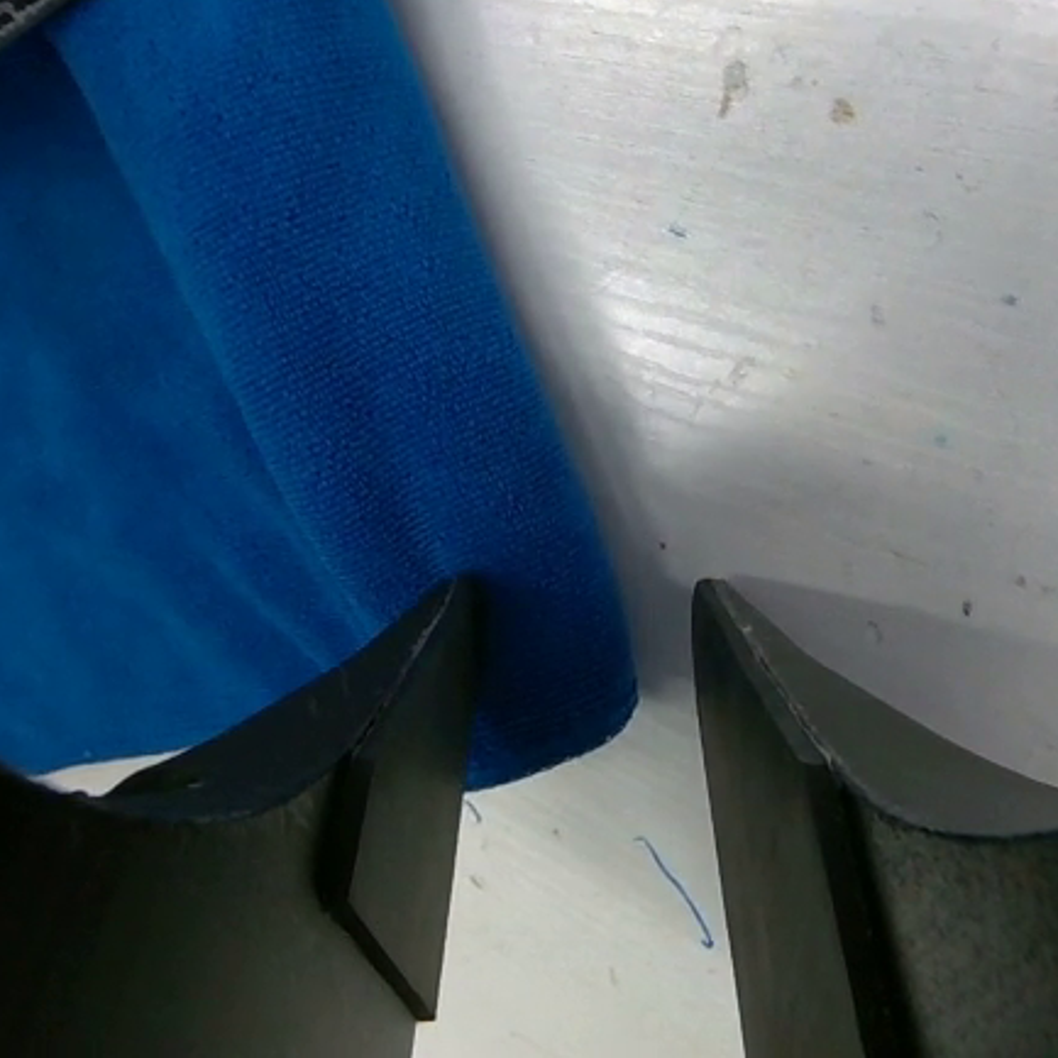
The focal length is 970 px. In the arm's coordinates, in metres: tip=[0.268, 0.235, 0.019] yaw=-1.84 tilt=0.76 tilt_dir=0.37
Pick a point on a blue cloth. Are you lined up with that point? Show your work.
Blue cloth: at (164, 384)
Going straight down, the gripper lands at: (597, 593)
Error right in the image ≈ -0.089 m
Error up in the image ≈ 0.026 m
Image right, in the arm's axes = (cos(yaw), sin(yaw)) = (cos(-1.84), sin(-1.84)) = (-0.266, -0.964)
Image up, in the arm's axes = (-sin(yaw), cos(yaw)) = (0.964, -0.266)
Move = error right × image right + error up × image up = -0.089 × (-0.266, -0.964) + 0.026 × (0.964, -0.266) = (0.049, 0.079) m
Goal = tip + move = (0.268, 0.235) + (0.049, 0.079) = (0.317, 0.314) m
Length of the move = √(0.049² + 0.079²) = 0.093 m
Lined up (within 0.02 m)? 0.093 ≥ 0.02, so no
